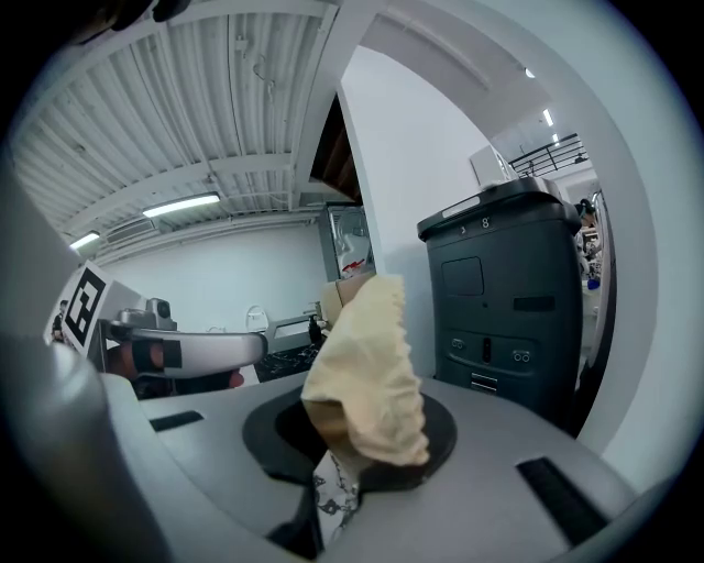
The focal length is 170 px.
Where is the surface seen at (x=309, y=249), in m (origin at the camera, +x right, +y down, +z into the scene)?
(-0.914, -0.696, 3.350)

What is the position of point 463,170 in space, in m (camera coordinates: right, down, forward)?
(1.021, -1.035, 1.198)

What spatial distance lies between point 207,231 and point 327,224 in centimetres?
254.6

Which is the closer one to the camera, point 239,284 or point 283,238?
point 239,284

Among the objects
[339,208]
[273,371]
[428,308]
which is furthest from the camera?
[339,208]

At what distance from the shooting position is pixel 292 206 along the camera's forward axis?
2.630 meters

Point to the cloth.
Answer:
(370, 375)

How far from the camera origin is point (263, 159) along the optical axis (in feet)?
5.428

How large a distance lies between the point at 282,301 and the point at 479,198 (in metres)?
3.259

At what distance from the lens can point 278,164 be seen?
5.740 ft

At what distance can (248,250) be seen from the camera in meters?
2.895

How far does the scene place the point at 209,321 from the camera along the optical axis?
2.498 meters

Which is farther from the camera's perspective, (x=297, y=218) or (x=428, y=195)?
(x=297, y=218)

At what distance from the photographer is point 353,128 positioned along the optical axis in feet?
2.567

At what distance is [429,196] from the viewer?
0.944 meters

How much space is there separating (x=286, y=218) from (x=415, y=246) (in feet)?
9.523

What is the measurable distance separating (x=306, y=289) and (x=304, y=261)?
586mm

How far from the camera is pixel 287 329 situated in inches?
52.81
